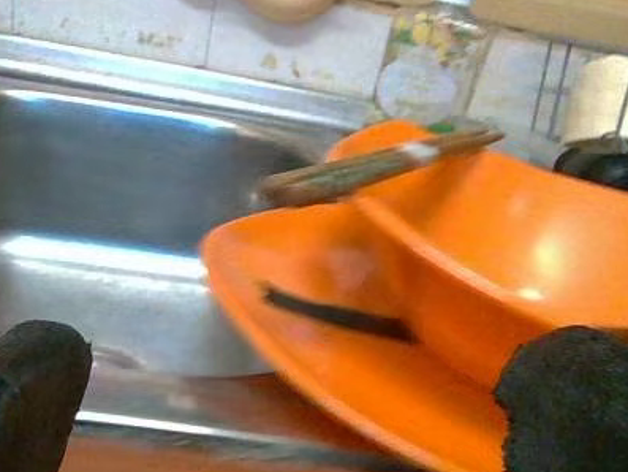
Prompt: quick q: the surface at (317, 309) farther from cam than the surface at (296, 355)? Answer yes or no.
Response: Yes

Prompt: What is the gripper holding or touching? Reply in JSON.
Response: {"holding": null, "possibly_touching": "orange dishware"}

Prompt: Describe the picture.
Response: A slightly blurry close view shows orange dishware beside a metal sink, with a brown stick-like object resting on its rim and dark gripper fingers at the lower edges.

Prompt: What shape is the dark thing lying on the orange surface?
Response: It is a long, thin, nearly straight strip.

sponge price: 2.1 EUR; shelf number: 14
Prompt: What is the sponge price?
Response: 2.1 EUR

Prompt: Say how far the orange plate seen at (342, 365) is from the surface at (317, 309). Reply in plain English.
Response: The orange plate seen at (342, 365) and the surface at (317, 309) are 1.6 in apart.

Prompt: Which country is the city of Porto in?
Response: Portugal

Prompt: Along the viewing direction, how far away is the surface at (117, 227)? Reply in plain English.
Response: The estimated depth of the surface at (117, 227) from the camera is 22.0 in.

Prompt: At what distance from the camera does the orange plate seen at (342, 365) appear? Reply in plain English.
Response: From the viewpoint of this photo, the orange plate seen at (342, 365) is 8.6 in away.

